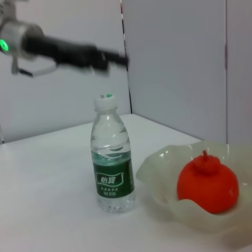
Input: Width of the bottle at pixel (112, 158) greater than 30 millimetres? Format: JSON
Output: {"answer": true}
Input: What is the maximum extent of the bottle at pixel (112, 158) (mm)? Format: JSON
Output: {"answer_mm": 176}
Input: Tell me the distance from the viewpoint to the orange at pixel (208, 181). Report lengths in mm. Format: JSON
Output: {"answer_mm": 446}
